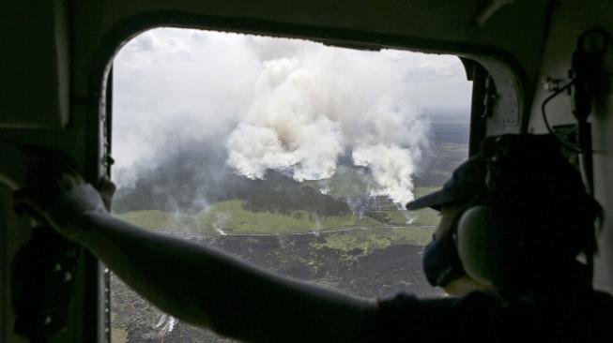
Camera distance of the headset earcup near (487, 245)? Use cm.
That's 67.1 cm.
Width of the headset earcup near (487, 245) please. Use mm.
Something like 68 mm.
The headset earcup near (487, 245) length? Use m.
Roughly 0.095 m at its longest.
